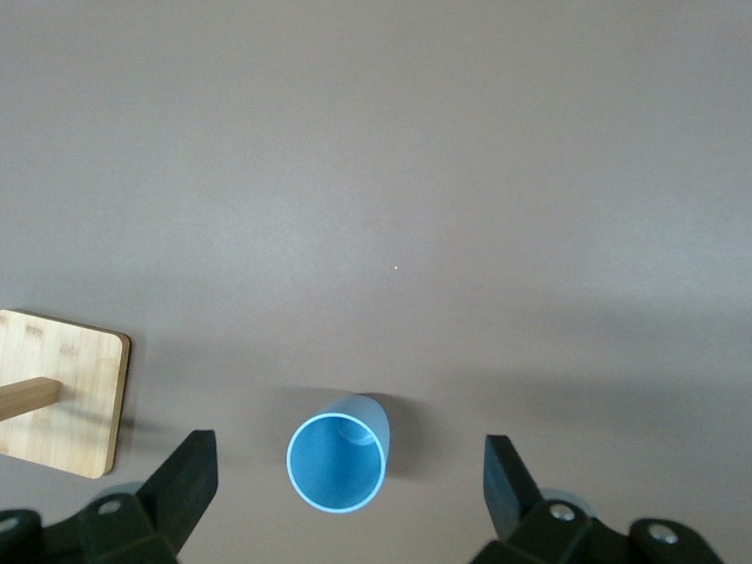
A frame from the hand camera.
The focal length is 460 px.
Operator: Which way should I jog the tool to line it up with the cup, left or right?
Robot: Left.
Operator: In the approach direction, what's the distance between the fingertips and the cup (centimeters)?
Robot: 26.5 cm.
